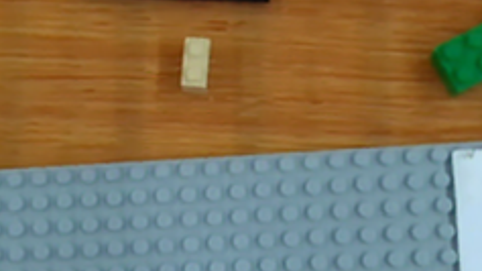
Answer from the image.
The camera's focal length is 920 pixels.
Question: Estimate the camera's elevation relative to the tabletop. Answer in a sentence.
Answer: It's 297 millimeters up.

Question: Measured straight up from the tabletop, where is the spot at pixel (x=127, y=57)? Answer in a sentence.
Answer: Its height is 0 millimeters.

